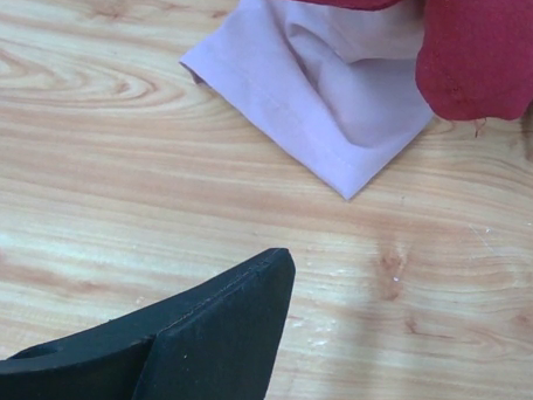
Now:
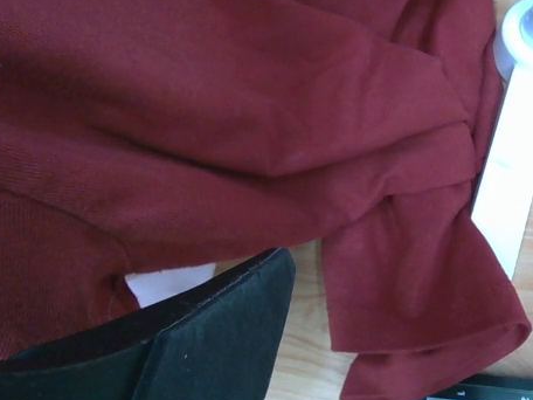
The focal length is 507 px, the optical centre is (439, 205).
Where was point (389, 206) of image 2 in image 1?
out of view
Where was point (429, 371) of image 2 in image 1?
out of view
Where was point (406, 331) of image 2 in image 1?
out of view
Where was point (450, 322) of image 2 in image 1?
out of view
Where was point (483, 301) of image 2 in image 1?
out of view
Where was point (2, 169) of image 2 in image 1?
out of view
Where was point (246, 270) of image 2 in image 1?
on the gripper
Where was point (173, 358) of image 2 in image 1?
on the gripper
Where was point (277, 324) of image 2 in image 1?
on the gripper
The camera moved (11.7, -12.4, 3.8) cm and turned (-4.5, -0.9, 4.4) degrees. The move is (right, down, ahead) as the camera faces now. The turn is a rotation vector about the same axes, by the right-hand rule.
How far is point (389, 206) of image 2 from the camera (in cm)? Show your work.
Same point in image 1: out of view, so can't triangulate
Estimated depth ≈ 27.1 cm
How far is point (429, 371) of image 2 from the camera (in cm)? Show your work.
Same point in image 1: out of view, so can't triangulate
Estimated depth ≈ 22.8 cm
